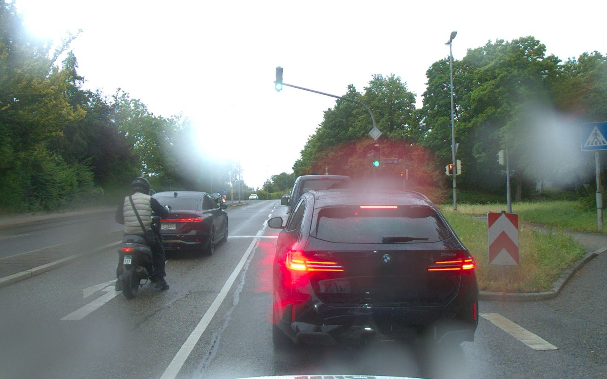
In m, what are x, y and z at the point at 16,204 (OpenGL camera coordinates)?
(-15.61, -0.93, -27.28)

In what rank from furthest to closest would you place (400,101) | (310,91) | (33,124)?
(400,101)
(33,124)
(310,91)

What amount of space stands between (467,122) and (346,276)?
1743 inches

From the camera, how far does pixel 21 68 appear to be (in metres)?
26.6

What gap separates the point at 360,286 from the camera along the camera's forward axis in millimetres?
4098

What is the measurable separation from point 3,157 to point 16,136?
2154 mm

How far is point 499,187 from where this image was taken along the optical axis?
49541 millimetres

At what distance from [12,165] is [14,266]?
2036 centimetres

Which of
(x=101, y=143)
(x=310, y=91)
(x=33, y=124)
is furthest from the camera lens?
(x=101, y=143)

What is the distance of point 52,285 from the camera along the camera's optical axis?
8274 millimetres

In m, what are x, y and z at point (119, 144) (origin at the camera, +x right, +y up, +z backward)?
(-15.66, 3.31, -42.43)

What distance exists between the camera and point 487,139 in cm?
4454

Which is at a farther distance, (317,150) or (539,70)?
(317,150)

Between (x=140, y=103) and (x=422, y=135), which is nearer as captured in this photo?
(x=422, y=135)

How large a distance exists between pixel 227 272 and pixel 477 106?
133 ft

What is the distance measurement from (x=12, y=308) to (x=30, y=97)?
73.8 feet

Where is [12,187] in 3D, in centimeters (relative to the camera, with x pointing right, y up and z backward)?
(-1557, -3, -2682)

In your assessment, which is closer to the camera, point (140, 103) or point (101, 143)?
point (101, 143)

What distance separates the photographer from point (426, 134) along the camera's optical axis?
2164 inches

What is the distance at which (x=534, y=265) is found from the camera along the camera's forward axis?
794cm

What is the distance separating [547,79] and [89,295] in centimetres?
4168

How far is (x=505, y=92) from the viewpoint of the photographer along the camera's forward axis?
1663 inches

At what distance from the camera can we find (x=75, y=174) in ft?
112
